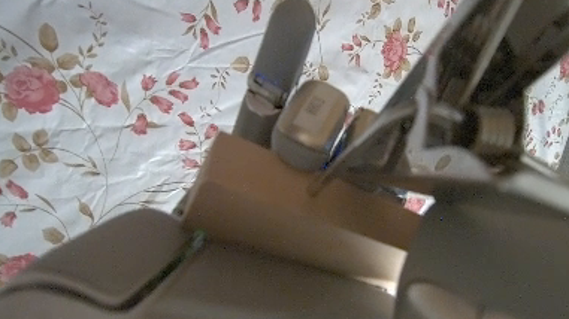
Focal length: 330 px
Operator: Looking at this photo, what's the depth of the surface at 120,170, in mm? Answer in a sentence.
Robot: Relative to the camera, the surface at 120,170 sits at a depth of 477 mm.
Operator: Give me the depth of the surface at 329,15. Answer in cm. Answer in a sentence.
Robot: Along the camera's viewing axis, the surface at 329,15 is 51.6 cm out.
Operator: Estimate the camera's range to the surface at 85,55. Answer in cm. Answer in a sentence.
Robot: The depth of the surface at 85,55 is 42.2 cm.
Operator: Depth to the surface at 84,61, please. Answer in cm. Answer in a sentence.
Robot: From the viewpoint of this photo, the surface at 84,61 is 42.3 cm away.
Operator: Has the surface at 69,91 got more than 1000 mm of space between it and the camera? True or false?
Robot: False
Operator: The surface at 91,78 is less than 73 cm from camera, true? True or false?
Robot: True
